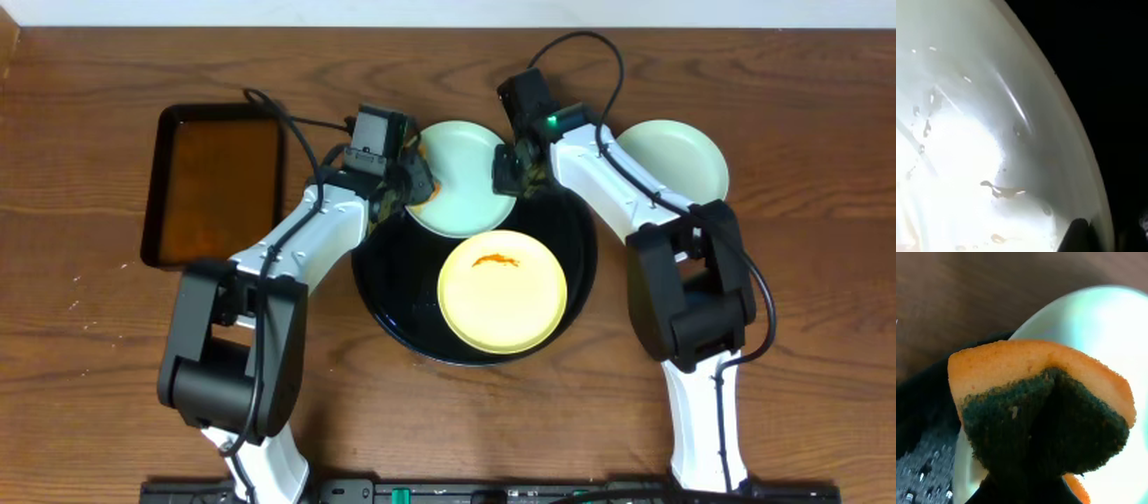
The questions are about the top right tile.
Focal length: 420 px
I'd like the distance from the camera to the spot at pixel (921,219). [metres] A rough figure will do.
0.12 m
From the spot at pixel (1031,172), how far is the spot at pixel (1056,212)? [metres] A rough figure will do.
0.01 m
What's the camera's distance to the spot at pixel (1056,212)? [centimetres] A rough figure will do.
10 cm
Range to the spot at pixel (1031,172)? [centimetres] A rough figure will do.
10 cm
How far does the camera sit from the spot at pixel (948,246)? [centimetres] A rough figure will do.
12 cm
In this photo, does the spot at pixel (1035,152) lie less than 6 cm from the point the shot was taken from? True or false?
False
